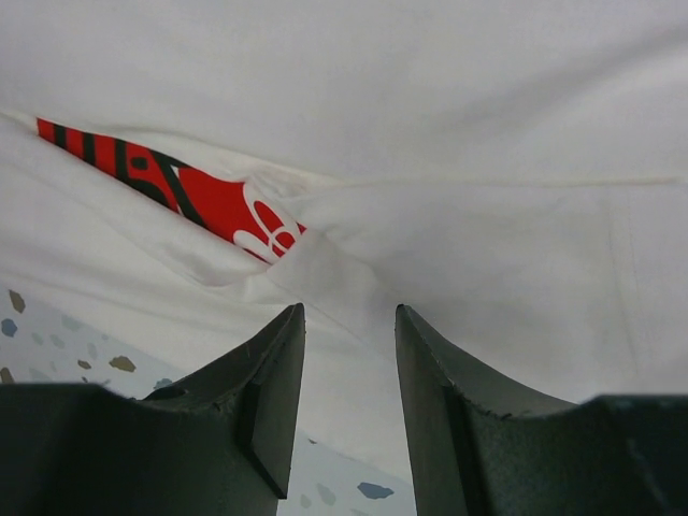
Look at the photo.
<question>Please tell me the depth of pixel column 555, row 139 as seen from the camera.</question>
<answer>Looks like 15.5 centimetres.</answer>
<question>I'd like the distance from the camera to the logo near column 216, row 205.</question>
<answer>I'd say 19.8 centimetres.</answer>
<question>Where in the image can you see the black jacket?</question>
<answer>I can't find the black jacket in this picture.</answer>
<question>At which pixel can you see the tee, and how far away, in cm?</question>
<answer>column 484, row 161, 16.4 centimetres</answer>
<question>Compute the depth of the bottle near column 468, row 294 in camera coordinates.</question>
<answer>No bottle in view, so I can't say.</answer>
